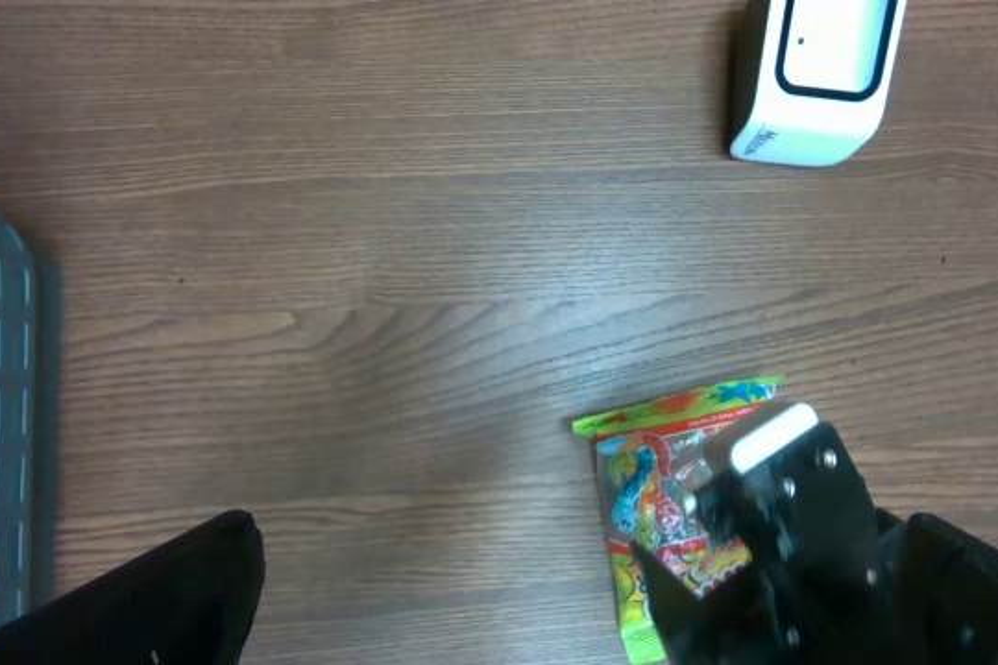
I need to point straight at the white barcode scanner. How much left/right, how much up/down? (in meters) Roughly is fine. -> Right: 0.15 m / up: 0.07 m.
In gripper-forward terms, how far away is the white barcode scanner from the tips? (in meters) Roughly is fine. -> ~0.35 m.
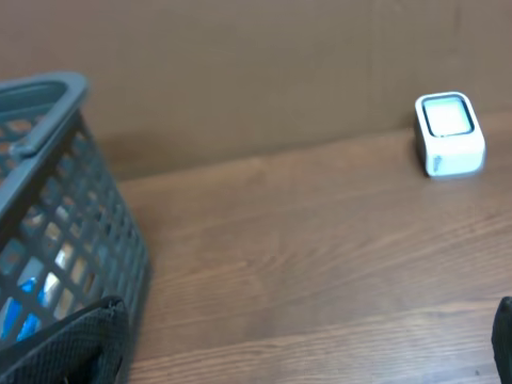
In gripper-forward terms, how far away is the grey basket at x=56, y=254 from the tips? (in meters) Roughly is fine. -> ~0.17 m.
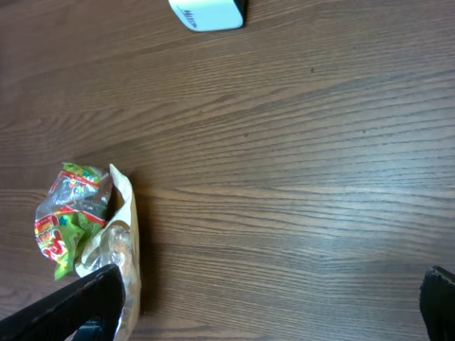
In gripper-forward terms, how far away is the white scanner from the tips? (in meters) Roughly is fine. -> ~0.36 m.
